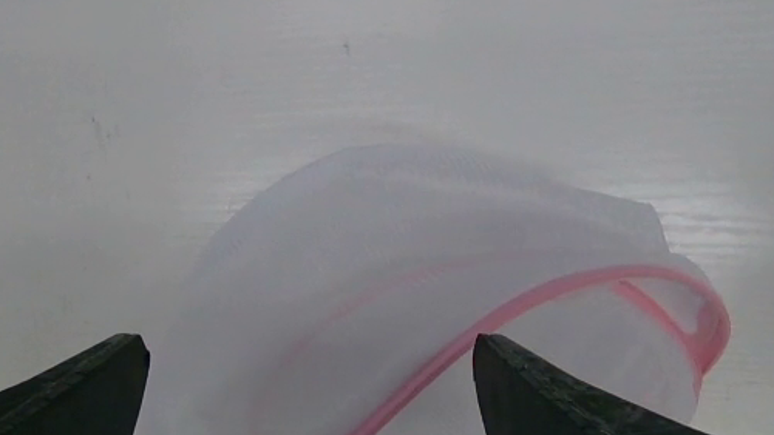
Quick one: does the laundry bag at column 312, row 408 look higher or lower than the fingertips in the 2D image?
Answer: lower
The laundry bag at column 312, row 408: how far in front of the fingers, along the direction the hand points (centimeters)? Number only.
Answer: 4
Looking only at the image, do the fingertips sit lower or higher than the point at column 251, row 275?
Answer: lower
